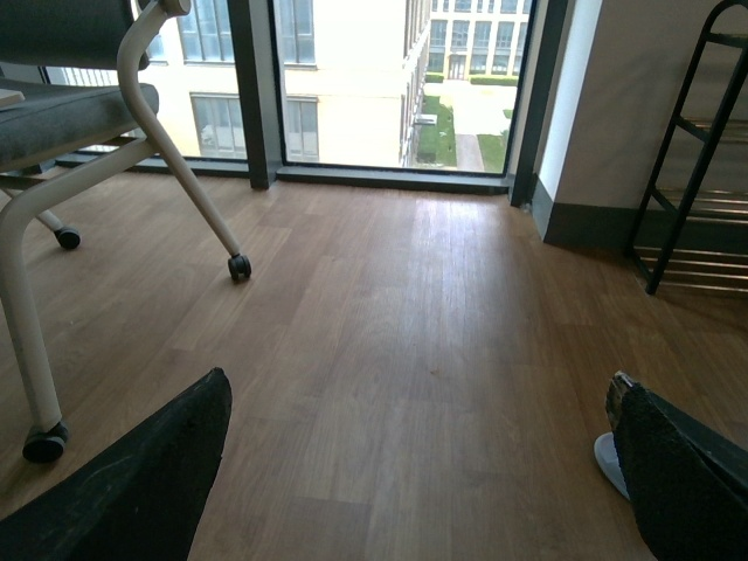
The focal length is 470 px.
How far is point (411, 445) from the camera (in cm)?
67.1
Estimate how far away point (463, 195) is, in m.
1.463
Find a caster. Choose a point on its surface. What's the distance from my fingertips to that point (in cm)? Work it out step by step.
Where the fingertips would meet: pixel (414, 385), depth: about 10.2 cm
Caster: pixel (44, 447), depth: about 64.0 cm
Forward = object depth - fingertip depth = 64.0 - 10.2 = 53.8 cm
Right of the fingertips: about -46.4 cm
Down from the fingertips: about 20.0 cm
Total distance = sqrt(forward^2 + right^2 + down^2) = sqrt(53.8^2 + (-46.4)^2 + 20.0^2) = 73.8 cm
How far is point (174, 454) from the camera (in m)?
0.075
